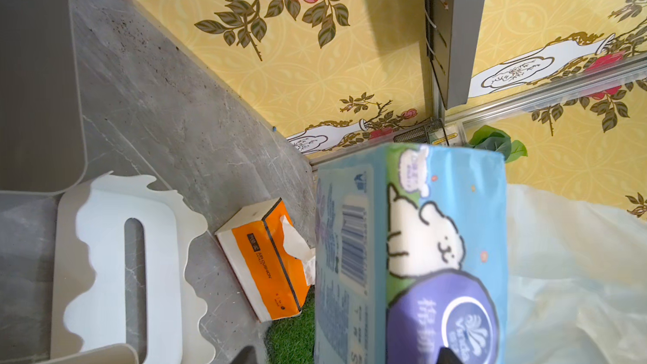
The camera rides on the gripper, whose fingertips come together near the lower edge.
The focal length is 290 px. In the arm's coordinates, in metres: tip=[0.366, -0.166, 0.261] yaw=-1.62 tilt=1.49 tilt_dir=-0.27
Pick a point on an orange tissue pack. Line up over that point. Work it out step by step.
Orange tissue pack: pixel (266, 261)
Going straight down, the gripper lands: left of the image
Offset right in the image ≈ 0.181 m
Offset up in the image ≈ 0.224 m
Image right, in the arm's axes = (cos(yaw), sin(yaw)) = (cos(-1.62), sin(-1.62)) = (-0.049, -0.999)
Image up, in the arm's axes = (-sin(yaw), cos(yaw)) = (0.999, -0.049)
Move = offset right × image right + offset up × image up = 0.181 × (-0.049, -0.999) + 0.224 × (0.999, -0.049) = (0.215, -0.192) m
Goal = tip + move = (0.366, -0.166) + (0.215, -0.192) = (0.581, -0.358) m
Distance to move = √(0.215² + (-0.192)²) = 0.288 m
Lined up to begin with (within 0.02 m)? 0.288 ≥ 0.02, so no
